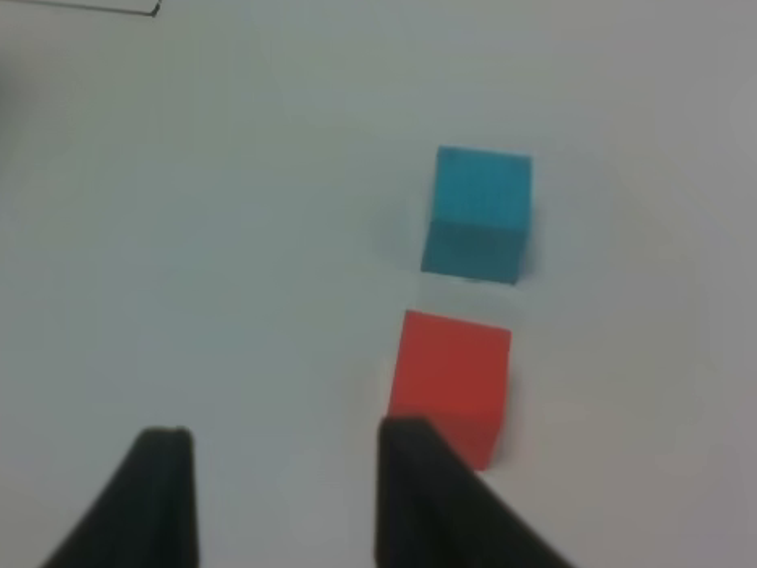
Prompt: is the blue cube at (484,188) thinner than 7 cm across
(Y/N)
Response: Y

